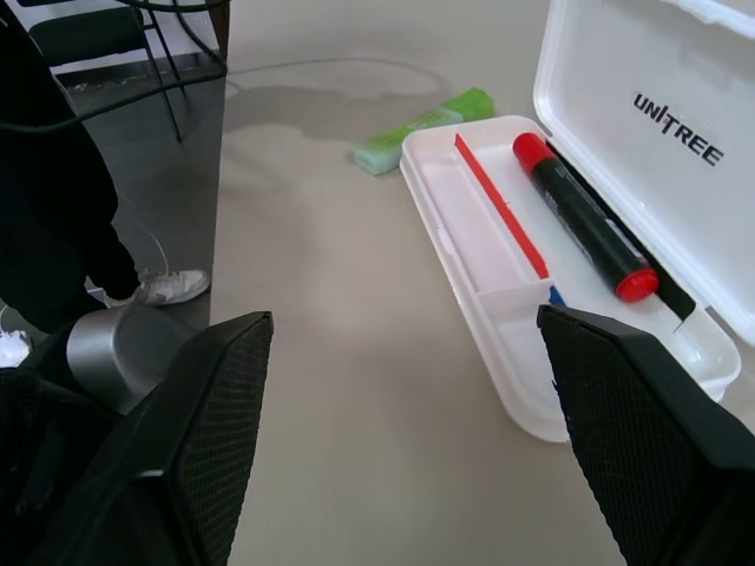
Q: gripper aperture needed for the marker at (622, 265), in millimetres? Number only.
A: 18
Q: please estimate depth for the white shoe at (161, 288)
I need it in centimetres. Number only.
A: 114.2
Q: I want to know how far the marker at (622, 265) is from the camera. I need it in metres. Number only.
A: 0.201
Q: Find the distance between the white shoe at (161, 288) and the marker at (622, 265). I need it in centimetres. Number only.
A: 113.0
